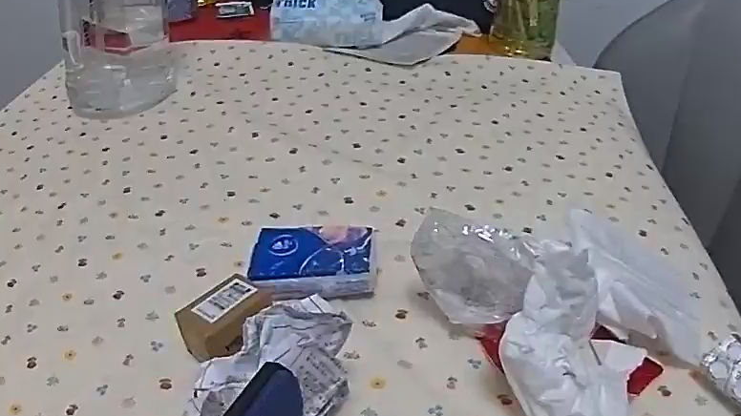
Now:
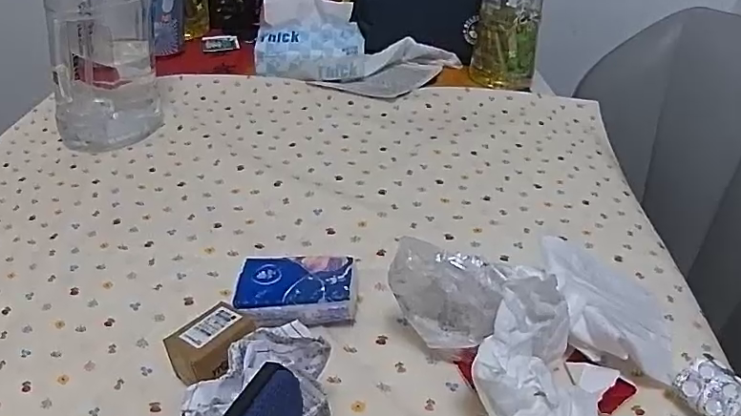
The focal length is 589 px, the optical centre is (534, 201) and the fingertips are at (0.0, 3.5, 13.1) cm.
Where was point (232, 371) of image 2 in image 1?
[248, 347]
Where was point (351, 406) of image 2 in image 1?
[371, 384]
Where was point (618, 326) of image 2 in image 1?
[647, 304]
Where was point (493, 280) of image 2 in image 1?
[523, 255]
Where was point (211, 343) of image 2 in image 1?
[225, 317]
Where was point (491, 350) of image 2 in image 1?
[520, 328]
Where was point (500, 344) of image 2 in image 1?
[530, 322]
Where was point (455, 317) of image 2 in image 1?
[480, 292]
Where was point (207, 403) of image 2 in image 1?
[221, 381]
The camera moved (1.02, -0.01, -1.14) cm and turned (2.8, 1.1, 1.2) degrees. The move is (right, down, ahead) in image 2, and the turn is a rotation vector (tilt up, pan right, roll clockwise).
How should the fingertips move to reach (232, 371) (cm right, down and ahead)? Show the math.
Match in image 1: (248, 347)
Lens distortion: too large to triangulate
Estimated depth: about 23.4 cm
Right of the camera: about -13.7 cm
Down from the camera: about 7.7 cm
Offset = (right, down, depth) - fingertips = (-13.7, 7.7, 23.4) - (0.0, 3.5, 13.1) = (-13.7, 4.2, 10.3) cm
Would the fingertips close on that exact spot? no
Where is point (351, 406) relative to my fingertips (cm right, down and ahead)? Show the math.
Match in image 1: (371, 384)
Lens distortion: too large to triangulate
Estimated depth: about 28.8 cm
Right of the camera: about -9.7 cm
Down from the camera: about 10.9 cm
Offset = (right, down, depth) - fingertips = (-9.7, 10.9, 28.8) - (0.0, 3.5, 13.1) = (-9.7, 7.4, 15.7) cm
Would the fingertips close on that exact spot? no
